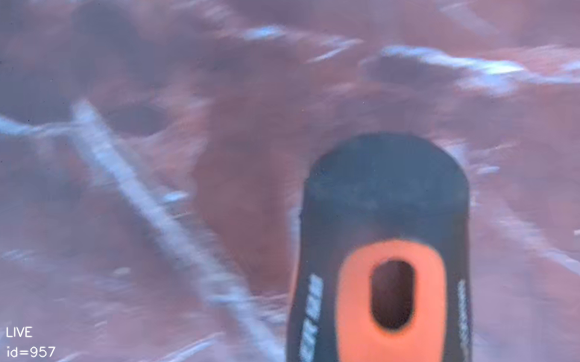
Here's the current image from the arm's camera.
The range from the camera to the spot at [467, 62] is 5.7 inches.
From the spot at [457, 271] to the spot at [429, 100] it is 3.4 inches.
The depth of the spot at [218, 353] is 5.7 inches.
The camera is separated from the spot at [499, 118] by 5.7 inches.
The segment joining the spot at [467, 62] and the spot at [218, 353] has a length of 4.2 inches.
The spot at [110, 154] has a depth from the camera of 5.6 inches.
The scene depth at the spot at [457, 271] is 2.7 inches.
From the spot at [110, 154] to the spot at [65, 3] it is 1.5 inches.
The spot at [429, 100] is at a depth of 5.7 inches.
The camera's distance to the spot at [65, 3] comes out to 5.5 inches.
